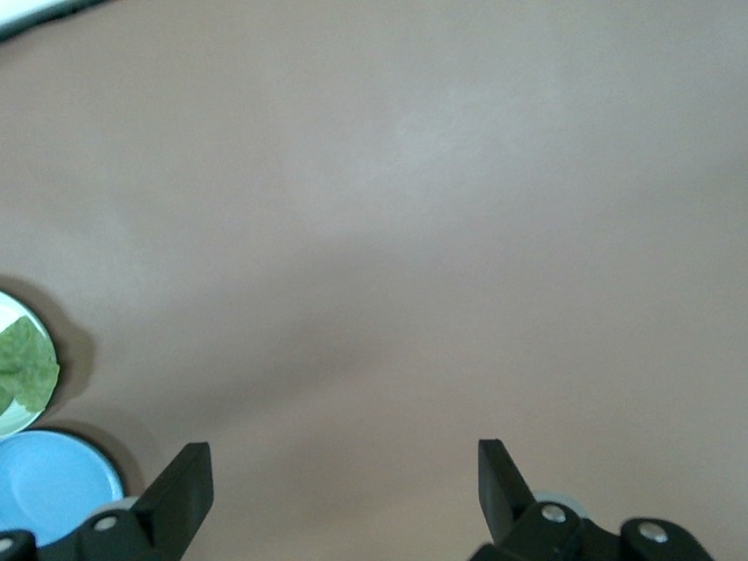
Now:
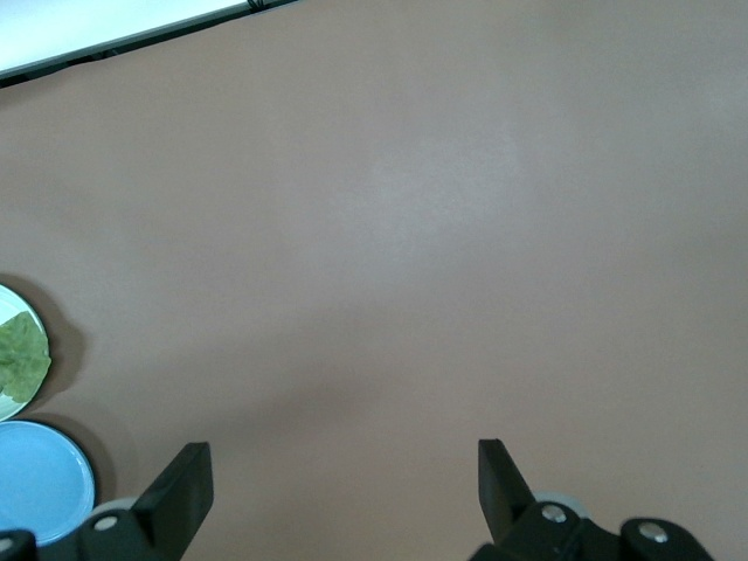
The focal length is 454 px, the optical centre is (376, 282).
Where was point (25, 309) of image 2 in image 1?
[23, 313]
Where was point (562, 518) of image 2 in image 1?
on the gripper
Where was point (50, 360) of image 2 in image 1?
[59, 366]
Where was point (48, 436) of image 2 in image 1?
[66, 444]
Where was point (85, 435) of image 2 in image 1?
[106, 439]
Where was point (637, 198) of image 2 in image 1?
[702, 145]
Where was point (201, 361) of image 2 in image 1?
[220, 357]
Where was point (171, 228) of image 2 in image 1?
[172, 213]
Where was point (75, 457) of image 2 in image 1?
[97, 461]
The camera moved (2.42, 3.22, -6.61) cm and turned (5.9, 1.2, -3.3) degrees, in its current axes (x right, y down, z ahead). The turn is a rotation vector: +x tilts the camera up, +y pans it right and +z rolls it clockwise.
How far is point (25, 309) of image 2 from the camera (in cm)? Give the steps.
Match in image 1: (23, 313)
Lens distortion: small
Corrected for the turn = (23, 313) rotated by (-5.9, -1.2, 3.3) degrees = (1, 340)
Parallax in y = 340 − 309 = 31 px
Pixels from centre = 340 − 282 = 58 px
Depth = (focal length × move down − pixels from centre × move ahead) / parallax = (454 × 3.22 − 58 × (-6.61)) / 31 = (1461.88 − (-383.38)) / 31 = 1845.26 / 31 = 59.5 cm
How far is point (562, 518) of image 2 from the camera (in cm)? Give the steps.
Match in image 1: it moves with the camera, so can't triangulate
Depth by eye ≈ 10.2 cm
